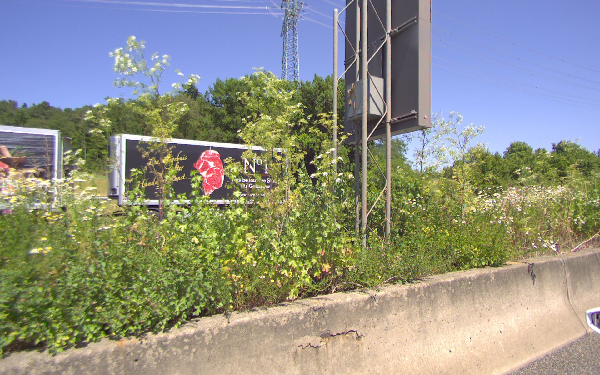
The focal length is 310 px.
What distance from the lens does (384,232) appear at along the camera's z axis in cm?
380

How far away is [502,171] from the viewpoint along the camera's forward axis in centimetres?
4500

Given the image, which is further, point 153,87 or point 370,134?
point 370,134

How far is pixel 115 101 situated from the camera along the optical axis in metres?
2.07

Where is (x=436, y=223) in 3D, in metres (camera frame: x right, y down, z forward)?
(1.56, 0.38, 3.58)

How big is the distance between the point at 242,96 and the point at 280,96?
1.13ft

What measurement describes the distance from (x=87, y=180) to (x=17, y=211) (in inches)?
35.8

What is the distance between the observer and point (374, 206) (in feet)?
13.6

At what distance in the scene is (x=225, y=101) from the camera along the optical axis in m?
2.42

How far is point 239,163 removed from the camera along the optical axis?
91.6 inches

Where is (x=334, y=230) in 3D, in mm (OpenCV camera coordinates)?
(389, 478, 3752)

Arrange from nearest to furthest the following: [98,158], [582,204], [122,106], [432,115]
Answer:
[122,106] → [98,158] → [432,115] → [582,204]

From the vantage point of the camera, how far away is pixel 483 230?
3.18m

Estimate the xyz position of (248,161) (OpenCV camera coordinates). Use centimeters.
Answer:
(-37, -19, 213)

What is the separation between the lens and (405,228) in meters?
3.45

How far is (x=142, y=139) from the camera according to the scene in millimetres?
2076

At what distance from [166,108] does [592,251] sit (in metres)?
5.29

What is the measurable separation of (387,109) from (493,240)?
67.0 inches

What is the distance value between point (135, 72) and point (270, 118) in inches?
40.9

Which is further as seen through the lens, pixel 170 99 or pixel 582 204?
pixel 582 204

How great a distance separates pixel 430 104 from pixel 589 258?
9.69ft

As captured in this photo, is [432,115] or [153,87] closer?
[153,87]

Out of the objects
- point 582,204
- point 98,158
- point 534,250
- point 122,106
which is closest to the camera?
point 122,106
